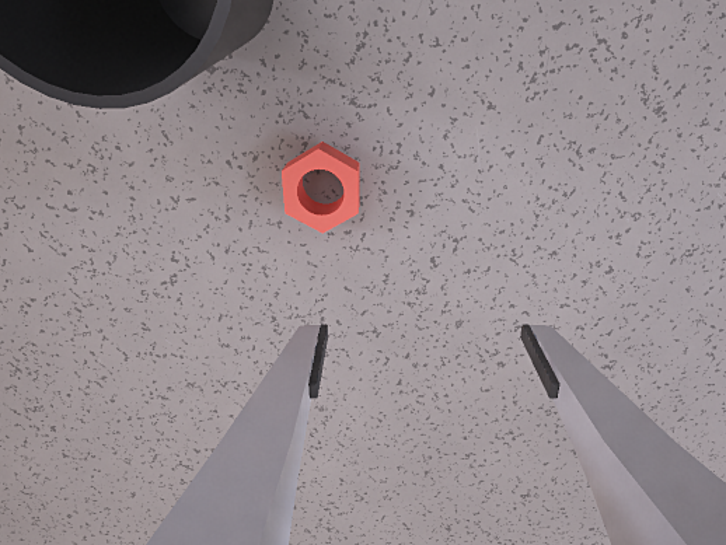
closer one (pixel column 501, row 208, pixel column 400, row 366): pixel column 501, row 208
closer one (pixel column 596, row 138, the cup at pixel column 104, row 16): cup at pixel column 104, row 16
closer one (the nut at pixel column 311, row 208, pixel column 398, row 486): nut at pixel column 311, row 208
